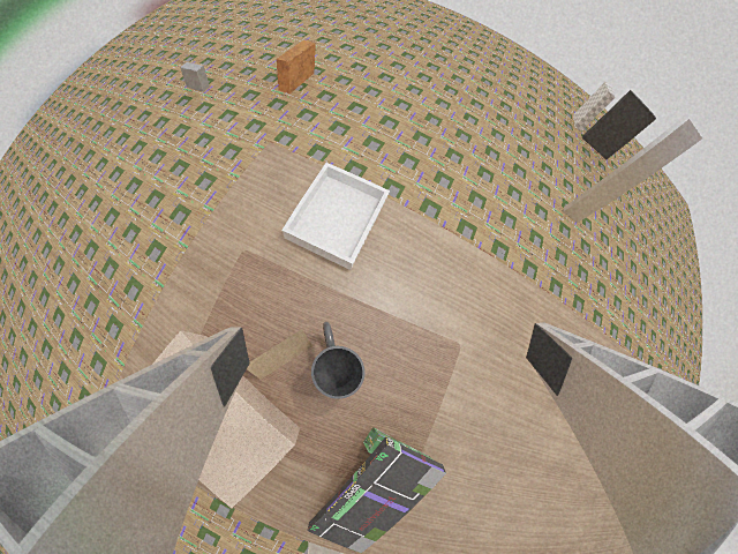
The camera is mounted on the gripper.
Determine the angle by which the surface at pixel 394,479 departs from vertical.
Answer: roughly 73 degrees
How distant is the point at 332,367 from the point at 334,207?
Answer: roughly 27.5 cm
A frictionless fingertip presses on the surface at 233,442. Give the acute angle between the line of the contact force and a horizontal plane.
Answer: roughly 90 degrees
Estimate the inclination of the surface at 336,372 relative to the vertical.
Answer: roughly 90 degrees
